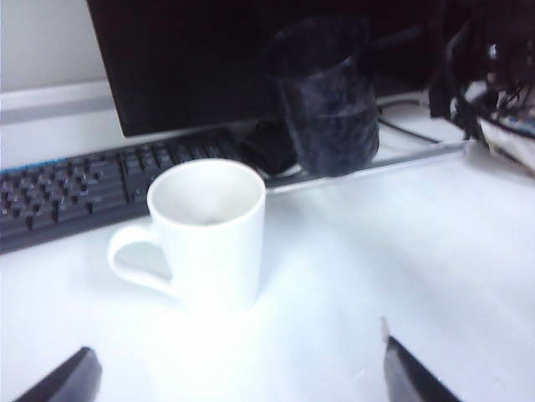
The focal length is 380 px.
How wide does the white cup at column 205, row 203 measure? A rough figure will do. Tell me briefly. For the white cup at column 205, row 203, the width is 10 centimetres.
